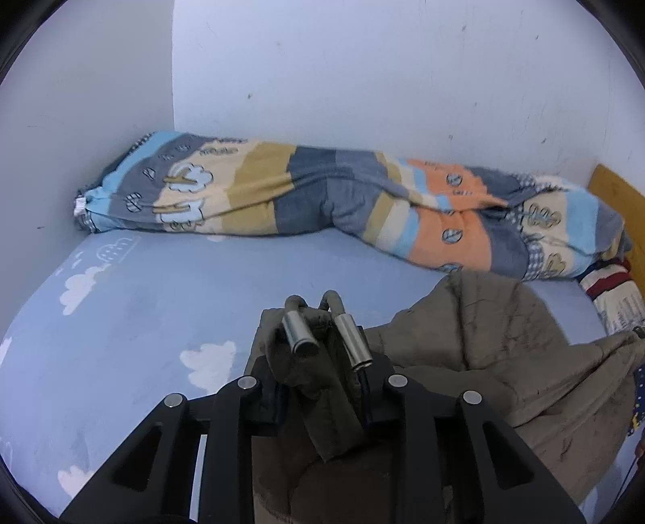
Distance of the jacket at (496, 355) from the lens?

155 millimetres

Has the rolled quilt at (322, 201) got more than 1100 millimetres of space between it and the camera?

No

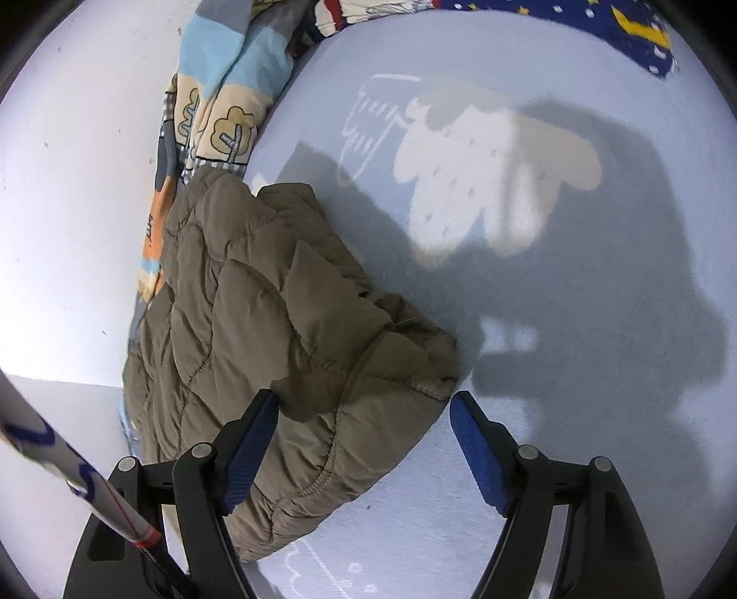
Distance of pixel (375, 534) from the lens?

152 millimetres

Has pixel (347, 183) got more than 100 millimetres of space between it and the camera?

Yes

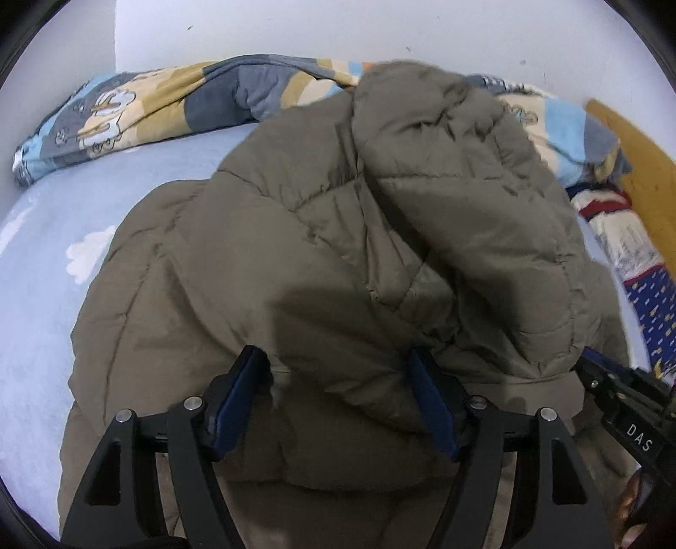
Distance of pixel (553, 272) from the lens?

73 millimetres

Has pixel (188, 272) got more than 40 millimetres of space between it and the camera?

Yes

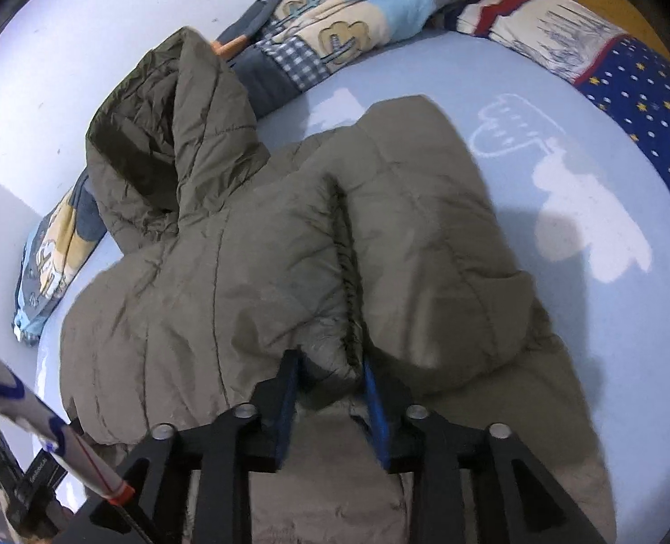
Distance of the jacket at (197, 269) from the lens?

158 millimetres

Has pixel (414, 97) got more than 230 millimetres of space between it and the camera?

No

